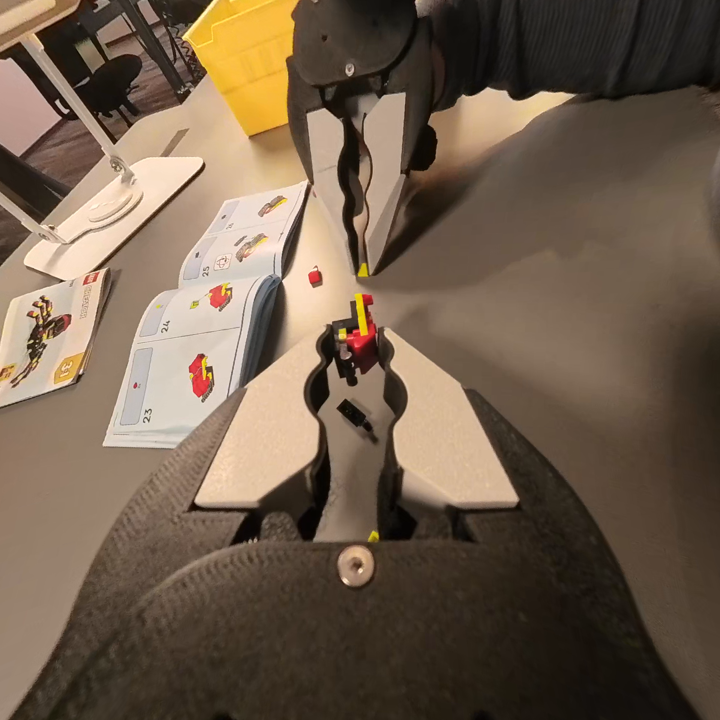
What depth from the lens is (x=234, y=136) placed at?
0.42 metres

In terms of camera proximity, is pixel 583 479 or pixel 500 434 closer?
pixel 500 434

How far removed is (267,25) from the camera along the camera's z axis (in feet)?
1.02

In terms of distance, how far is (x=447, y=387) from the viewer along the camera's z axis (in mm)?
96

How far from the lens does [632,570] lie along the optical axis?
0.368 ft

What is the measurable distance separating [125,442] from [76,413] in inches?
2.55

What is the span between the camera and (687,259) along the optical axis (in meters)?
0.17

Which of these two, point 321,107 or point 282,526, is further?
point 321,107

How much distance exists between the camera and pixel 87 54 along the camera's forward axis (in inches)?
84.84

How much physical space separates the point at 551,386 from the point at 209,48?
0.46m

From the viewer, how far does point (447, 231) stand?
22.5cm

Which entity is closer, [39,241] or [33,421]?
[33,421]

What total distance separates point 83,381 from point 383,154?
28.2 cm

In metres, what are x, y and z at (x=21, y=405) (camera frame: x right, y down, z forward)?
(-0.276, 0.037, 0.246)

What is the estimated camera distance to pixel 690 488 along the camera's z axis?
4.70 inches

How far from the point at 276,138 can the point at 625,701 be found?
0.49m

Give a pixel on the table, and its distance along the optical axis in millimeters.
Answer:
[545, 311], 173 millimeters

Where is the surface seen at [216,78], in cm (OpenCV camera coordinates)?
(-16.5, -32.3, 34.6)
